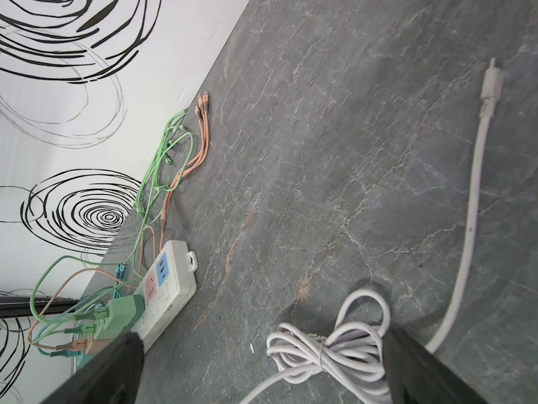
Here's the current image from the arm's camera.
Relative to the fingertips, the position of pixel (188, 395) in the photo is lower.
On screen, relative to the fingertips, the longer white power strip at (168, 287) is higher.
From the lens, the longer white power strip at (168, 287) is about 0.342 metres away.
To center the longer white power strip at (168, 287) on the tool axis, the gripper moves 0.126 metres to the left and 0.166 metres down.
